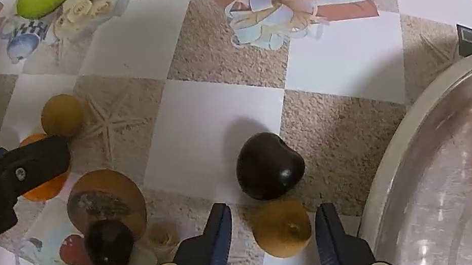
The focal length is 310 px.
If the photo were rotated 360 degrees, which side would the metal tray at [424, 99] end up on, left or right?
right
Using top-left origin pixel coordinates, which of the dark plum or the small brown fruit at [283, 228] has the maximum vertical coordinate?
the small brown fruit
